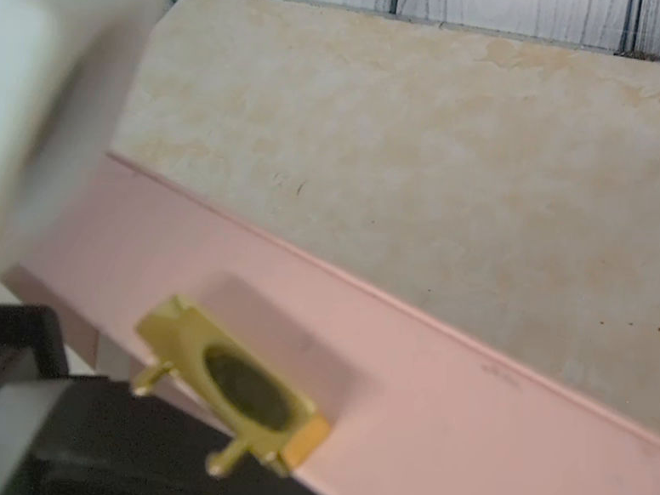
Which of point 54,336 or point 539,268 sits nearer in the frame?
point 54,336

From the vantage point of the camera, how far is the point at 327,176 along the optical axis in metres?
0.455

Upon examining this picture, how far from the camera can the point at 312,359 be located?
0.296 feet

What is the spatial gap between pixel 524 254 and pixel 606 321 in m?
0.068

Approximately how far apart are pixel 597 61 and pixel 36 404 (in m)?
0.391

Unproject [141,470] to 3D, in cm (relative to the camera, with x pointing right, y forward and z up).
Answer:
(-2.5, 9.5, -3.1)

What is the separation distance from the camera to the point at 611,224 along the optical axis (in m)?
0.317

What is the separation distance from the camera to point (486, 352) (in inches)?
3.13

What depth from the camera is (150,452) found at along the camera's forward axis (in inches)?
3.90

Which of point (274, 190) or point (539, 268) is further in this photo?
point (274, 190)

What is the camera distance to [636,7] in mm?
360

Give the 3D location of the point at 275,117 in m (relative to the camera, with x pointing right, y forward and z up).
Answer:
(-0.037, 0.515, 0.098)

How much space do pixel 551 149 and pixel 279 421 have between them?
0.334 meters

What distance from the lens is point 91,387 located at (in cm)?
10.9

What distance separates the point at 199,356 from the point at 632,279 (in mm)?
276

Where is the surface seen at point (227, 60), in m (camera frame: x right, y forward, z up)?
(-0.082, 0.584, 0.157)

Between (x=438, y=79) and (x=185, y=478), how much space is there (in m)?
0.403

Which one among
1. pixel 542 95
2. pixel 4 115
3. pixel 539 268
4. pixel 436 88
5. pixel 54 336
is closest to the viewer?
pixel 4 115

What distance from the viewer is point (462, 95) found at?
0.431 m

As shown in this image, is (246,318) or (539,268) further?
(539,268)

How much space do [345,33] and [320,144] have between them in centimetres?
11.5

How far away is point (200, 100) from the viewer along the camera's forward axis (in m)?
0.568

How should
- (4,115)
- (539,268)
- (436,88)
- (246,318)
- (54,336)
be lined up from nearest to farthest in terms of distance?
(4,115)
(246,318)
(54,336)
(539,268)
(436,88)
